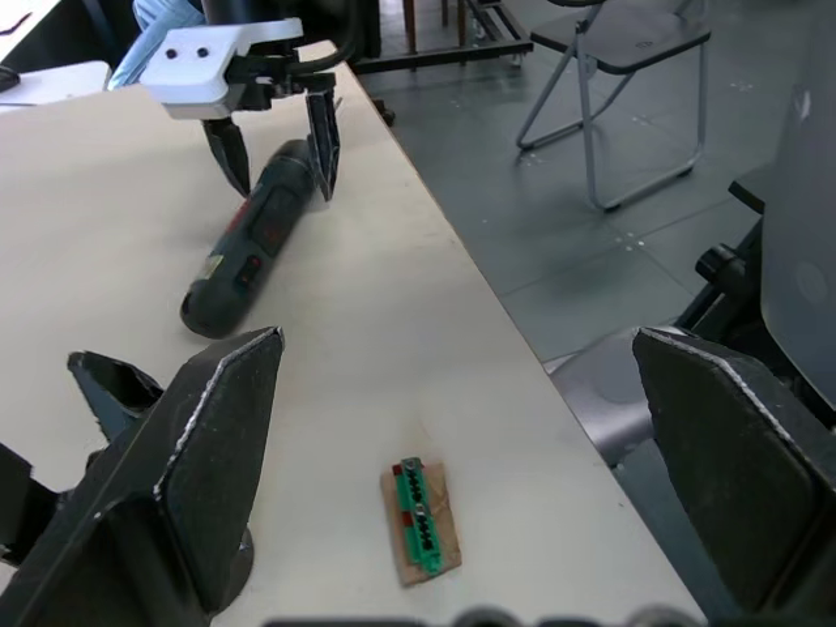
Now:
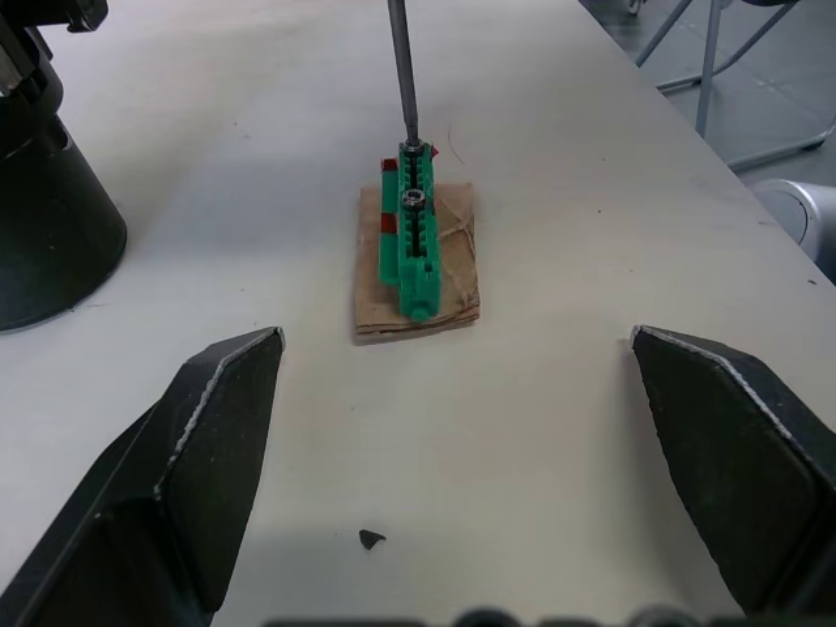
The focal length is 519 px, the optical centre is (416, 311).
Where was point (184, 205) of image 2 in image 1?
[275, 504]
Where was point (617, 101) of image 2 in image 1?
[513, 376]
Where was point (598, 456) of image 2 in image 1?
out of view
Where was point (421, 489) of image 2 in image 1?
out of view
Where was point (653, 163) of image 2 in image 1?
[538, 430]
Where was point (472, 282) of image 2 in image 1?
[455, 543]
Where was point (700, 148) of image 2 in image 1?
[562, 413]
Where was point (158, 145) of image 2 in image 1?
hidden
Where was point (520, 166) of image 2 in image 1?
[466, 443]
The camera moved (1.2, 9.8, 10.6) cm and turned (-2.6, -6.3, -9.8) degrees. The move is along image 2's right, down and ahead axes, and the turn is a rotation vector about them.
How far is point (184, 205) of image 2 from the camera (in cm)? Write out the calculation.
In image 1: (275, 504)
Lens distortion: small
Without the rotation = (275, 504) rotated by (2.6, 6.3, 9.8) degrees = (309, 452)
Shift in y = 452 − 205 = 247 px
Pixels from centre = 452 − 311 = 141 px
Depth = (focal length × move down − pixels from centre × move ahead) ÷ shift = (519 × 9.8 − 141 × 10.6) ÷ 247 = (5086.2 − 1494.6) ÷ 247 = 3591.6 ÷ 247 = 14.5 cm
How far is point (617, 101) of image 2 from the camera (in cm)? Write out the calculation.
In image 1: (513, 376)
Lens distortion: small
Without the rotation = (513, 376) rotated by (2.6, 6.3, 9.8) degrees = (562, 374)
Shift in y = 374 − 101 = 273 px
Pixels from centre = 374 − 311 = 63 px
Depth = (focal length × move down − pixels from centre × move ahead) ÷ shift = (519 × 9.8 − 63 × 10.6) ÷ 273 = (5086.2 − 667.8) ÷ 273 = 4418.4 ÷ 273 = 16.2 cm
